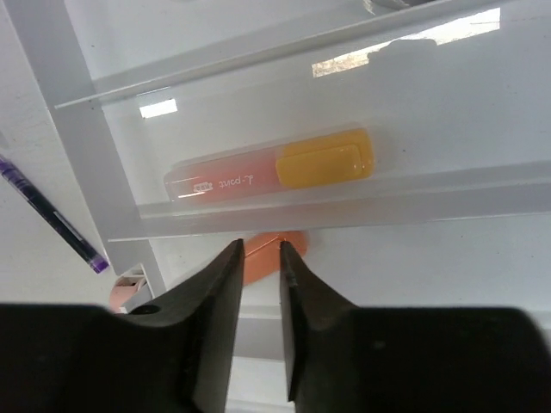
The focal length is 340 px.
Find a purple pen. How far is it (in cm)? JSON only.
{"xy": [10, 172], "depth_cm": 25.5}
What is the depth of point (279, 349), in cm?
23.9
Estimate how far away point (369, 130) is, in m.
0.164
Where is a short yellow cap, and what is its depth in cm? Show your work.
Position in the image: (336, 158)
Edge pixels: (276, 168), (372, 151)
Size in the image = sqrt((372 - 276)^2 + (168 - 151)^2) = 97 px
Physical size: about 4.6 cm
Distance from the camera = focal length * physical size / size in the image = 340 * 4.6 / 97 = 16.1 cm
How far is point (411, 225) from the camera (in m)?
0.176
